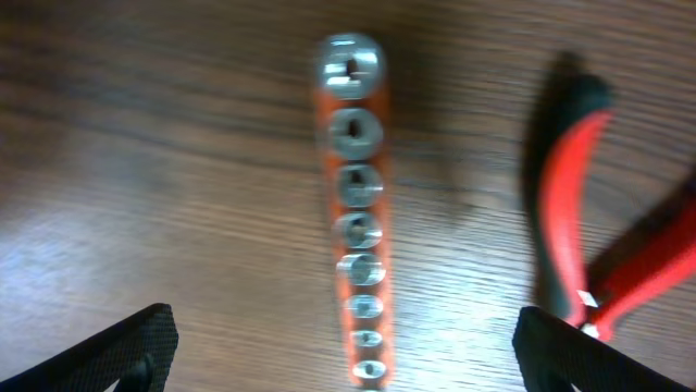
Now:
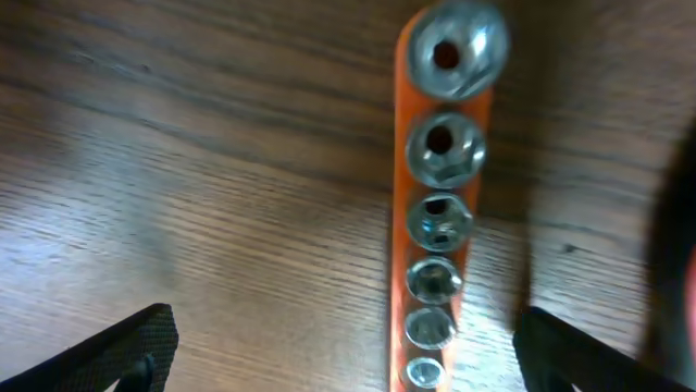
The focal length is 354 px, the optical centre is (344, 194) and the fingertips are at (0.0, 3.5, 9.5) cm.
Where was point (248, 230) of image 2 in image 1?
[222, 215]
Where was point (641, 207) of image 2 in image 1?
[511, 170]
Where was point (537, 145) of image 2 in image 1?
[430, 129]
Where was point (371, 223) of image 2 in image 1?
[316, 200]
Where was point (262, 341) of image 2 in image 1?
[242, 310]
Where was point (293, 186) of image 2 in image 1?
[254, 176]
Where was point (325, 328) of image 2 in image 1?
[291, 293]
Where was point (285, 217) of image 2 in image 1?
[250, 201]
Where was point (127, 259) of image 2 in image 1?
[127, 250]
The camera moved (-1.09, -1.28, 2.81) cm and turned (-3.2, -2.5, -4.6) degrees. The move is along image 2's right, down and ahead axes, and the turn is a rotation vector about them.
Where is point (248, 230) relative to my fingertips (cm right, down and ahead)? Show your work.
Match in image 1: (222, 215)
Lens distortion: small
Corrected for the turn = (222, 215) rotated by (3.2, 2.5, 4.6) degrees = (239, 186)
Shift in y = 186 - 230 = -44 px
Pixels from centre = 186 - 194 = -8 px
Depth = (focal length · move down - pixels from centre · move ahead) / shift = (354 · (-1.28) - (-8) · 2.81) / (-44) = (-453.12 - (-22.48)) / (-44) = -430.64 / (-44) = 9.8 cm
Right of the camera = (x - centre x) · depth / focal length = (248 - 344) · 9.8 / 354 = -2.7 cm
Down from the camera = (y - centre y) · depth / focal length = (230 - 194) · 9.8 / 354 = 1.0 cm
From the fingertips = (right, down, depth) - fingertips = (-2.7, 1.0, 9.8) - (0.0, 3.5, 9.5) = (-2.7, -2.5, 0.3) cm
Between the fingers? no
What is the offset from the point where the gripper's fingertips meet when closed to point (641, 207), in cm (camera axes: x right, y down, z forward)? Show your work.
Match in image 1: (511, 170)
Lens distortion: small
Corrected for the turn = (511, 170) rotated by (3.2, 2.5, 4.6) degrees = (533, 164)
Shift in x = 533 - 641 = -108 px
Pixels from centre = 533 - 344 = 189 px
Depth = (focal length · move right - pixels from centre · move ahead) / shift = (354 · (-1.09) - 189 · 2.81) / (-108) = (-385.86 - 531.09) / (-108) = -916.95 / (-108) = 8.5 cm
Right of the camera = (x - centre x) · depth / focal length = (641 - 344) · 8.5 / 354 = 7.1 cm
Down from the camera = (y - centre y) · depth / focal length = (207 - 194) · 8.5 / 354 = 0.3 cm
From the fingertips = (right, down, depth) - fingertips = (7.1, 0.3, 8.5) - (0.0, 3.5, 9.5) = (7.1, -3.2, -1.0) cm
Between the fingers? no
